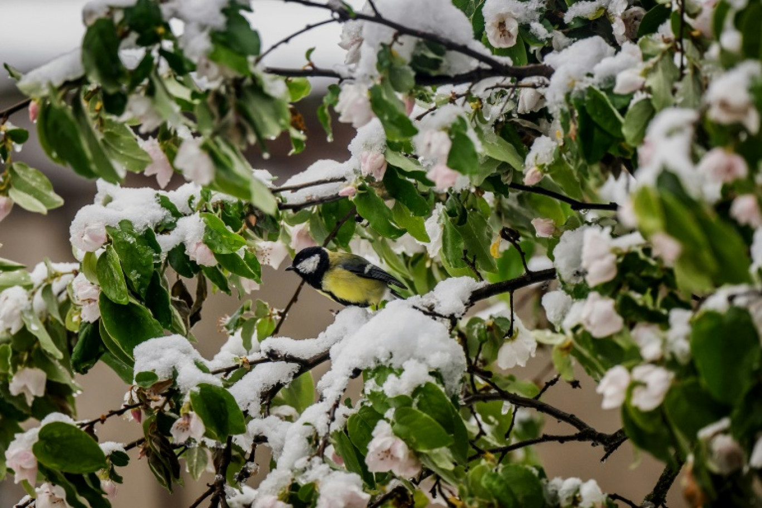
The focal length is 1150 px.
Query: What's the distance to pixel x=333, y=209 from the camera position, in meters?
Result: It's about 0.972 m away.
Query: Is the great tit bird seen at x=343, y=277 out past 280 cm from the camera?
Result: no
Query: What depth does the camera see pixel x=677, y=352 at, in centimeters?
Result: About 63.3 cm.
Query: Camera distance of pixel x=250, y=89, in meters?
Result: Its depth is about 0.674 m.
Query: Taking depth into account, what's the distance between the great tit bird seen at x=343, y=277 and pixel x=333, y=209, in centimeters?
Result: Roughly 24.3 cm.
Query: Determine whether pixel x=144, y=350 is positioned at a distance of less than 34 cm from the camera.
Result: no
